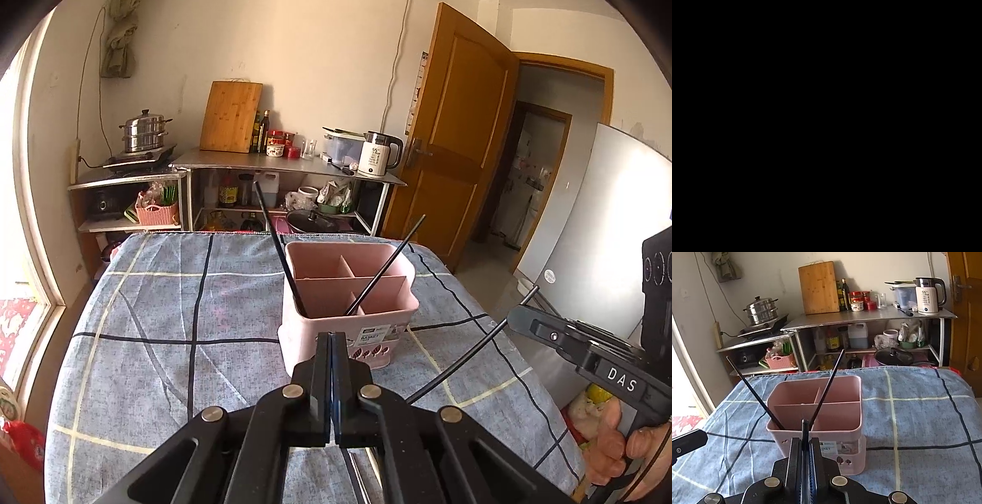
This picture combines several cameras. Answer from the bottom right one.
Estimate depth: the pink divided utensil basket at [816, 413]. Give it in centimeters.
27.8 cm
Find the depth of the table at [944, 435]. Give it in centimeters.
32.3 cm
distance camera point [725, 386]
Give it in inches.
61.7 in
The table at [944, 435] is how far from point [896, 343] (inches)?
48.9 in
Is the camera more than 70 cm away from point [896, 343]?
yes
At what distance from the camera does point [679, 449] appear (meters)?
0.131 m
